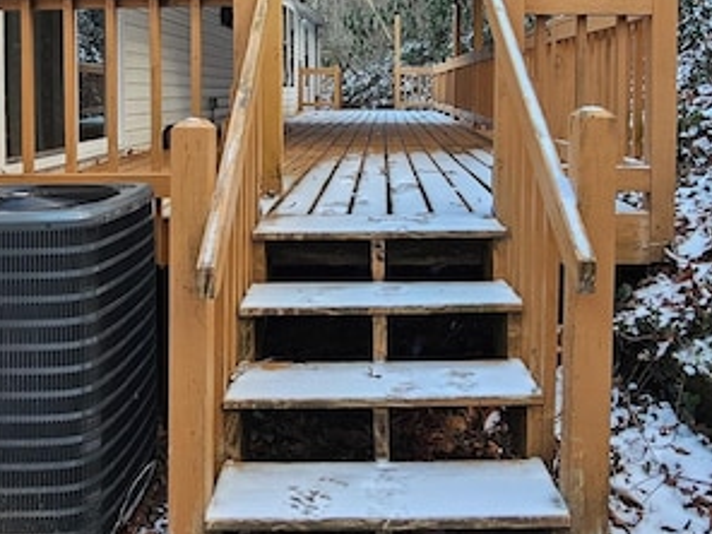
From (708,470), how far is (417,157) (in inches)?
130

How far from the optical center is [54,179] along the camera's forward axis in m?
3.84

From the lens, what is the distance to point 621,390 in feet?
12.7

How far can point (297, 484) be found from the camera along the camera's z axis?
2.78 m

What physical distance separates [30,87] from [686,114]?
4388 mm

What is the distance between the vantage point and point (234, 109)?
3107 mm

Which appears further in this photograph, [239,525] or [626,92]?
[626,92]

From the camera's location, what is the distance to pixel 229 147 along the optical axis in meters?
2.91

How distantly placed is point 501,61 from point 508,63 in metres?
0.15

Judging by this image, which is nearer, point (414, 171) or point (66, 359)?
point (66, 359)

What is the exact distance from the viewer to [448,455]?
3.60 meters

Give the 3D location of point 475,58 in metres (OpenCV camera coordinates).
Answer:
(1.16, -2.03, 8.12)

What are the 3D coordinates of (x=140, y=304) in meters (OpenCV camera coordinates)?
(-0.83, 0.13, 3.36)

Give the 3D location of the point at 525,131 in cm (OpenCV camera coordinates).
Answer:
(61, -49, 304)

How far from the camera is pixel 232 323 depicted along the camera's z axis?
10.1 feet

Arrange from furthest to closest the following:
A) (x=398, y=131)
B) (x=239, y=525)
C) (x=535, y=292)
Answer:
(x=398, y=131) > (x=535, y=292) > (x=239, y=525)

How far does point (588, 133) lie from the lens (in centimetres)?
260

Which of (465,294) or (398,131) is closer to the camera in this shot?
(465,294)

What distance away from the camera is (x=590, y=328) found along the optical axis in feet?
8.43

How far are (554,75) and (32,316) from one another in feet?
10.6

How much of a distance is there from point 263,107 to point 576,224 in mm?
2040

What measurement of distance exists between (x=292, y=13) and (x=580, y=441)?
41.2 ft

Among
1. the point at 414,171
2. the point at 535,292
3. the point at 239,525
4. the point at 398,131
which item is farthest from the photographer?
the point at 398,131
